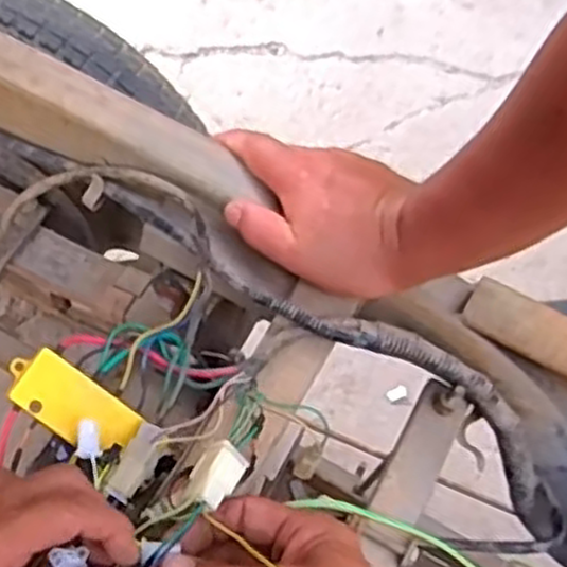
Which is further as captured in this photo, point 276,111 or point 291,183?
point 276,111

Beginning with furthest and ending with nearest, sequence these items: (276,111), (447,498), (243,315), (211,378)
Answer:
(276,111) > (447,498) > (243,315) > (211,378)

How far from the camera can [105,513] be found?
37.1 cm

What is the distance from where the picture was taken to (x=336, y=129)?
1.16m

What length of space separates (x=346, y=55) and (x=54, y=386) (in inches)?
34.51

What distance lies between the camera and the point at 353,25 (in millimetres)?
1242

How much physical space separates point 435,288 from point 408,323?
0.03 metres

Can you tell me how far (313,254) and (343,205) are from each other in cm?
3.4

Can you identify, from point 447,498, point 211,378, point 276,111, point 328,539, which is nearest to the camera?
point 328,539

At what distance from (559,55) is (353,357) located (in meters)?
0.66

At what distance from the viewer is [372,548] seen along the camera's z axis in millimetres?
482

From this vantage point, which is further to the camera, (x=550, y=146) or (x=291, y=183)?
(x=291, y=183)

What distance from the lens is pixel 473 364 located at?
21.00 inches

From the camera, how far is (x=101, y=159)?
557 millimetres

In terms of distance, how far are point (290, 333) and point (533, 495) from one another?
22.4cm

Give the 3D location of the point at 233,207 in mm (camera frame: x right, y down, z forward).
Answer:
(-33, -48, 519)

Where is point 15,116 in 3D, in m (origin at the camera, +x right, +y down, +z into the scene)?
(-0.185, -0.116, 0.548)

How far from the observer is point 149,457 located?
440mm

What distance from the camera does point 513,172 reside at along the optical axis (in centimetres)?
41.6

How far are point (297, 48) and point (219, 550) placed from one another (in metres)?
0.93

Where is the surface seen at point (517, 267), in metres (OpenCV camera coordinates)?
(0.281, -0.017, 1.066)

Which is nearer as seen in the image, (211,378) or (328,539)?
(328,539)

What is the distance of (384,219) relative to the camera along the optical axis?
0.48 meters
